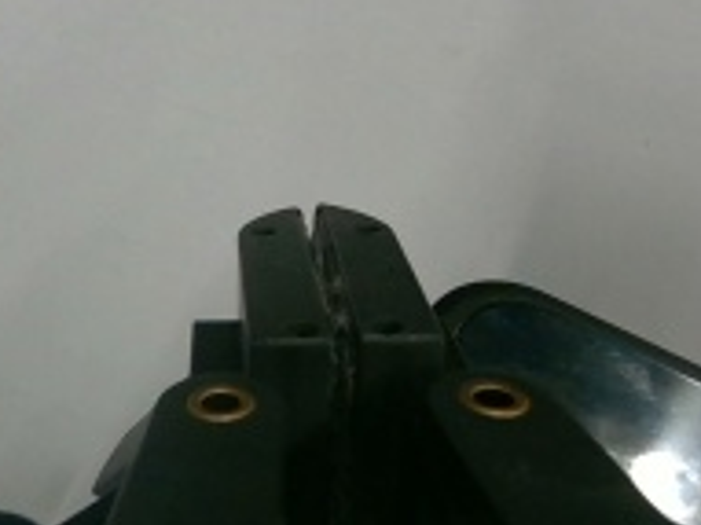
> What's the range from the camera to point (390, 167) (cm)?
About 27.2 cm
> What's the depth to point (75, 490) (cm)?
About 17.3 cm
> Depth comparison between point (423, 97) and point (126, 420): which is farther?
Point (423, 97)
> Which has more distance from the camera: point (185, 335) or point (328, 427)?
Point (185, 335)
> What's the as-the-crow-flies distance from point (185, 335) to point (372, 280) (cm)?
About 12.2 cm
> Camera distance of point (372, 280) (cm)?
About 9.4 cm
